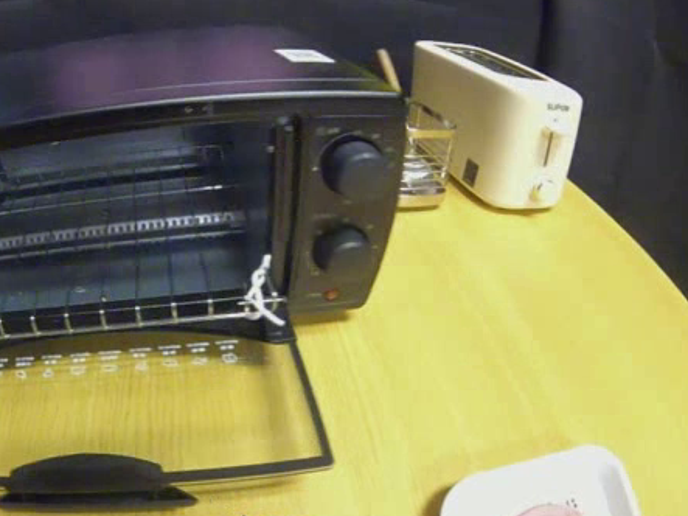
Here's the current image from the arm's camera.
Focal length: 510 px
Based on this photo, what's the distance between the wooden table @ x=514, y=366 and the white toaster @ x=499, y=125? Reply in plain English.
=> It's about 0.283 m.
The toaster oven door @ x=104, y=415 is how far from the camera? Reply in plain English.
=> 0.272 m.
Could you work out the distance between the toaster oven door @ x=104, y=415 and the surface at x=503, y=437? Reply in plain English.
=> It's about 0.267 m.
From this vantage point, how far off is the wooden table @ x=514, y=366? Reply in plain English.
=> Somewhere near 0.376 m.
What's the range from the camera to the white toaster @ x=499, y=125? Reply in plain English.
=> Estimated at 0.512 m.
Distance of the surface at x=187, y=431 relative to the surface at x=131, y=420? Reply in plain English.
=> approx 0.036 m
